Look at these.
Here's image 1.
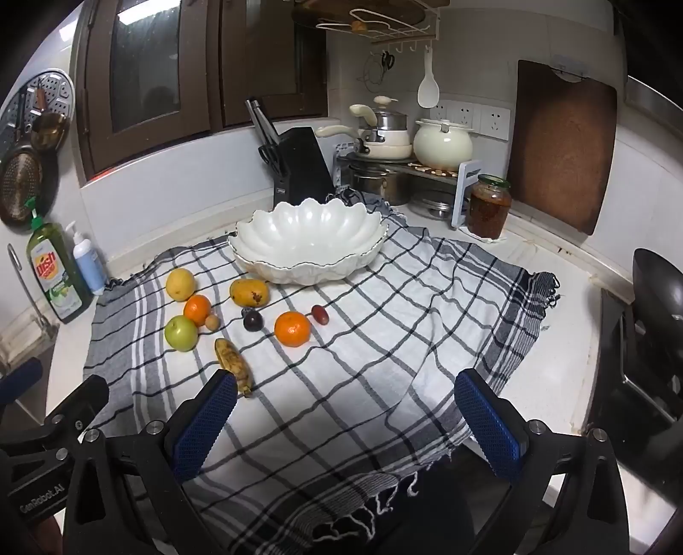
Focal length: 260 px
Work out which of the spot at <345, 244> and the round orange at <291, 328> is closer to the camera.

round orange at <291, 328>

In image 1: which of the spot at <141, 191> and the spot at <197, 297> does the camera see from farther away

spot at <141, 191>

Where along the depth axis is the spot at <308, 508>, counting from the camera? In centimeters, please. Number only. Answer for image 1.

17.6

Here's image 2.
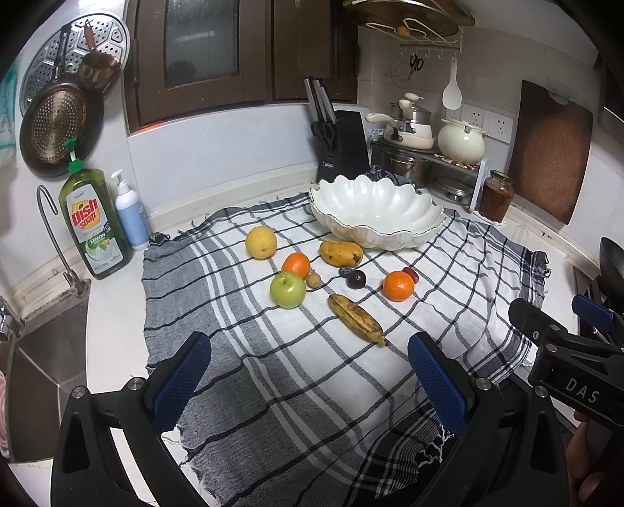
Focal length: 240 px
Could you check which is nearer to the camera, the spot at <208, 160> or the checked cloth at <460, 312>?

checked cloth at <460, 312>

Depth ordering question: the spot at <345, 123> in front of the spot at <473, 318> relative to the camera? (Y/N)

N

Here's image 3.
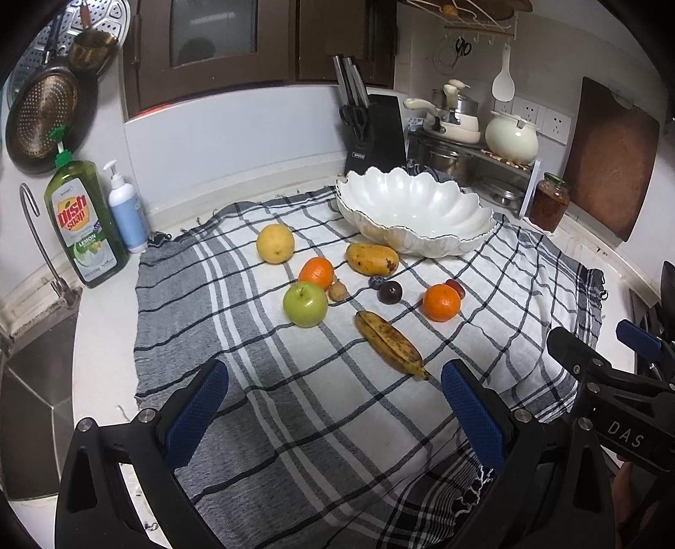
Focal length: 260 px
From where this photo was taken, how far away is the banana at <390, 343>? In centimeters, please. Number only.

24.6

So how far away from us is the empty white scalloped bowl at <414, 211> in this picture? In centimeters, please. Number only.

49.9

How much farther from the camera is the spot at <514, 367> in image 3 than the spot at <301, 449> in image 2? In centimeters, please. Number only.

6.2

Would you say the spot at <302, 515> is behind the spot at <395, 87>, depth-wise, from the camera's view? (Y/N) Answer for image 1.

N

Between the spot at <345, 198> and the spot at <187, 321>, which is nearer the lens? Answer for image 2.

spot at <187, 321>

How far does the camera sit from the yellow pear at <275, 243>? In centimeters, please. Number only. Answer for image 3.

34.0

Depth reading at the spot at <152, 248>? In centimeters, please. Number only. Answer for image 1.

53.0

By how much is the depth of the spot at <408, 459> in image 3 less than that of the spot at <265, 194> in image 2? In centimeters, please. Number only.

47.1

